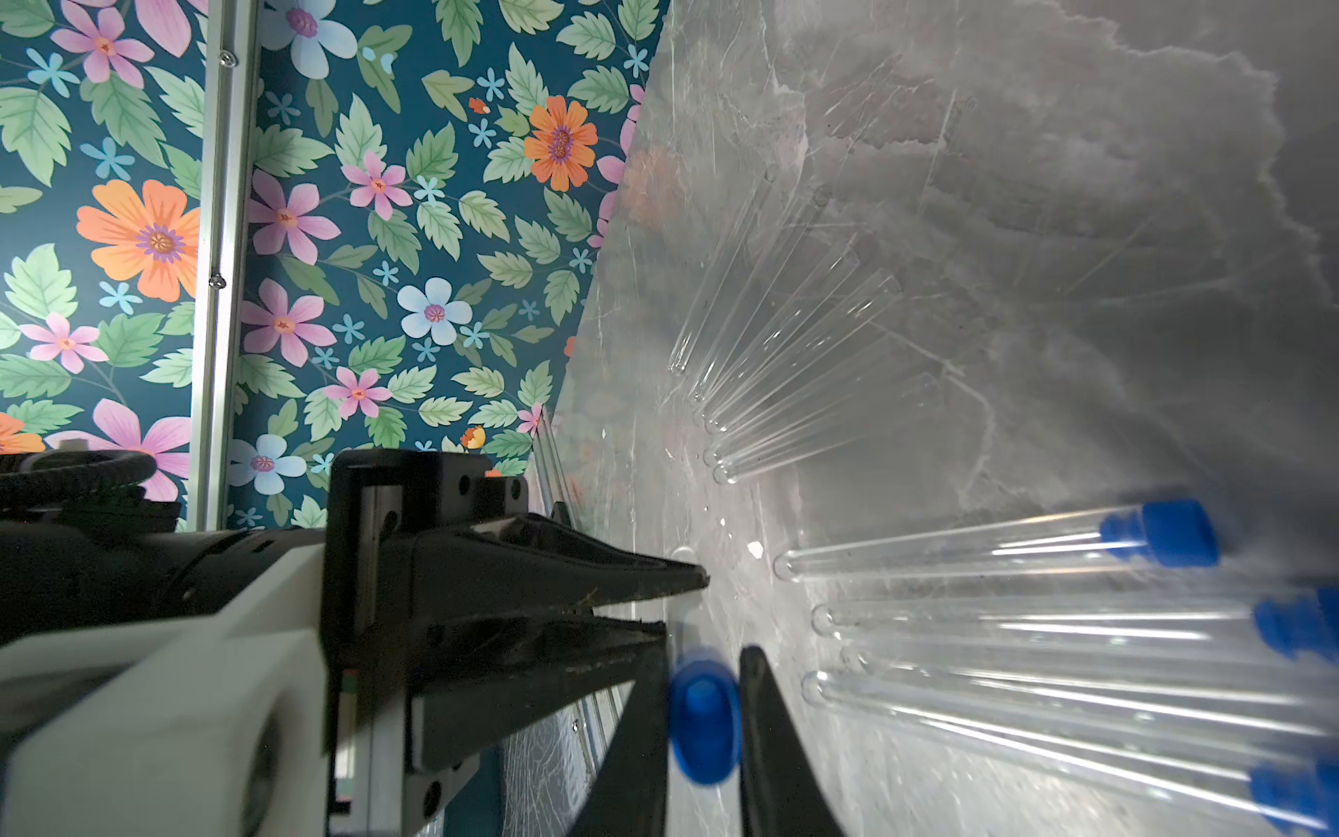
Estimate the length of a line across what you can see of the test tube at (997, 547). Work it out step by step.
True size ≈ 16.1 cm
Opposite edges: (774, 564), (1213, 531)
Size in pixels = sqrt((1213 - 774)^2 + (564 - 531)^2) = 440 px
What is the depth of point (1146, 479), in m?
0.131
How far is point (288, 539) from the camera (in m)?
0.141
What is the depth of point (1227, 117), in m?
0.129
